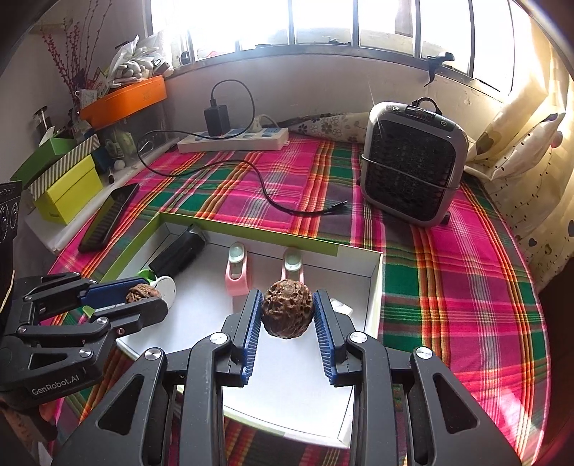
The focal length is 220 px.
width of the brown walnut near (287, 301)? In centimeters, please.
2.5
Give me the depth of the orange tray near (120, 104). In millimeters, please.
332
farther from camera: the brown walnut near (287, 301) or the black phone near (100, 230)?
black phone
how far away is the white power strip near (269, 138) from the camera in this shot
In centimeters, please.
38.9
